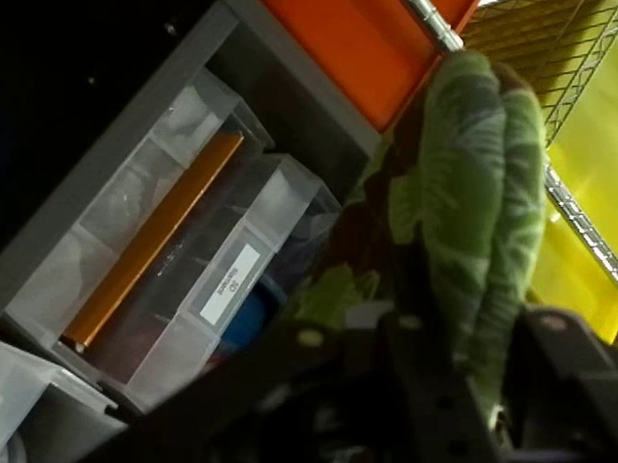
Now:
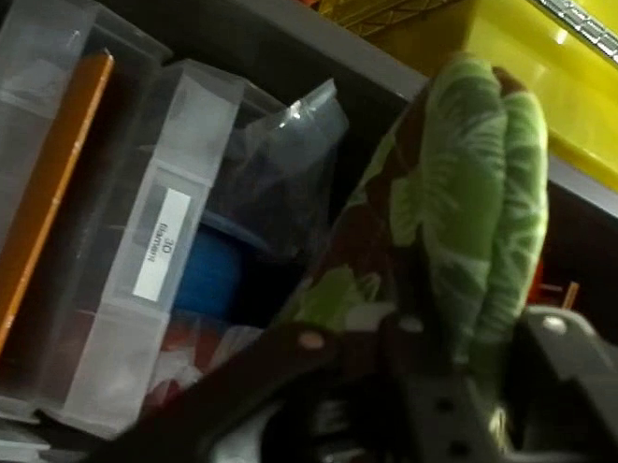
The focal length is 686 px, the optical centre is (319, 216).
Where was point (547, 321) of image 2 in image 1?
on the gripper
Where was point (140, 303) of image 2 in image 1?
[203, 323]
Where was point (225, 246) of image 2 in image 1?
[263, 302]
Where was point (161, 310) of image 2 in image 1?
[215, 332]
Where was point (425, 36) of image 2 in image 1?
hidden
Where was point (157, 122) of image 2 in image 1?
[253, 192]
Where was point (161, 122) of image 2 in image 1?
[256, 194]
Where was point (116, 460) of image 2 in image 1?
on the gripper
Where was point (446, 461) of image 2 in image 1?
on the gripper
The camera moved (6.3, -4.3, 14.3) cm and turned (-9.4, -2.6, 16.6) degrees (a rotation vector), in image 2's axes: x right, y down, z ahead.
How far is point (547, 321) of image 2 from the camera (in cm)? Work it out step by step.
Same point in image 1: it moves with the camera, so can't triangulate
Depth ≈ 12.8 cm
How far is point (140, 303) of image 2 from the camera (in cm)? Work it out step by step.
Same point in image 1: (203, 323)
Lens distortion: small
Without the rotation = (203, 323) rotated by (9.4, 2.6, -16.6) degrees = (255, 234)
Parallax in x = 255 - 140 = 115 px
Pixels from centre = 255 - 319 = -64 px
Depth = (focal length · move right - pixels from centre · move ahead) / parallax = (686 · 6.3 - (-64) · 14.3) / 115 = (4321.8 - (-915.2)) / 115 = 5237 / 115 = 45.5 cm
